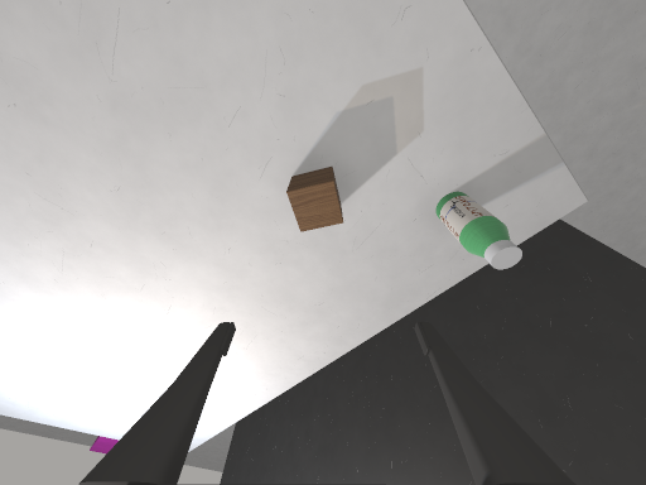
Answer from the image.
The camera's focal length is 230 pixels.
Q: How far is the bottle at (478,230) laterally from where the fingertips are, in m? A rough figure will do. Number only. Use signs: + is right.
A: +0.17
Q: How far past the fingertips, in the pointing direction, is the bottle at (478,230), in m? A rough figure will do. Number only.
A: 0.14
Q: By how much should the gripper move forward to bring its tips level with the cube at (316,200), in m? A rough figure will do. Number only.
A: 0.18
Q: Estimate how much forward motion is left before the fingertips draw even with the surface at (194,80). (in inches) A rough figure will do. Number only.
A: 9
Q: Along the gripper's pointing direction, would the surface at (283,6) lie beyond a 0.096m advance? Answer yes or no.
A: Yes.
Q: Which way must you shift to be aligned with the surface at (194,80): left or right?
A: left
